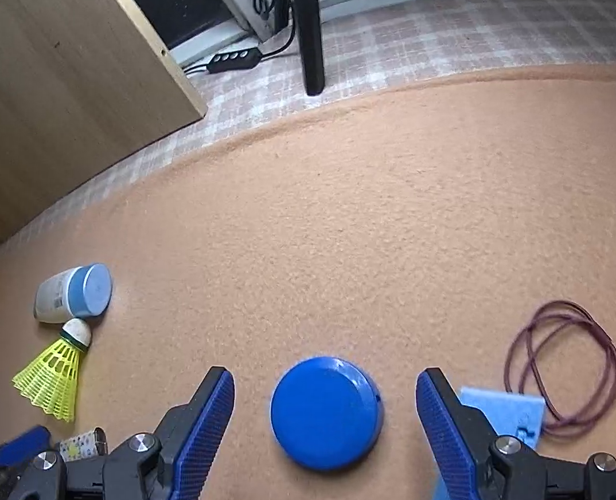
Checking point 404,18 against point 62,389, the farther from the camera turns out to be point 404,18.
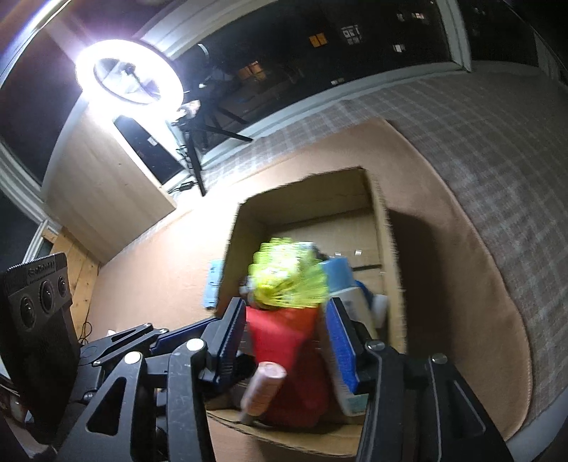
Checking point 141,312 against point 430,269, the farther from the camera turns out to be point 141,312.
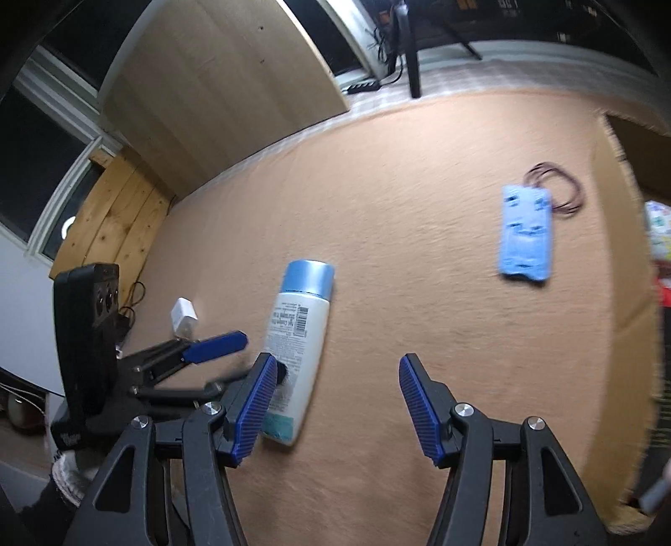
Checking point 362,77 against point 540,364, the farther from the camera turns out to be point 362,77.
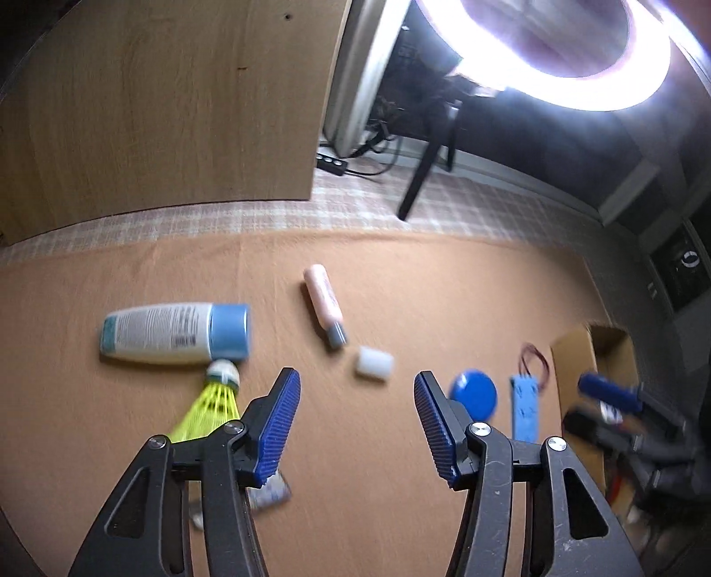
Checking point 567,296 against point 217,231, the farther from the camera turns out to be point 567,296.
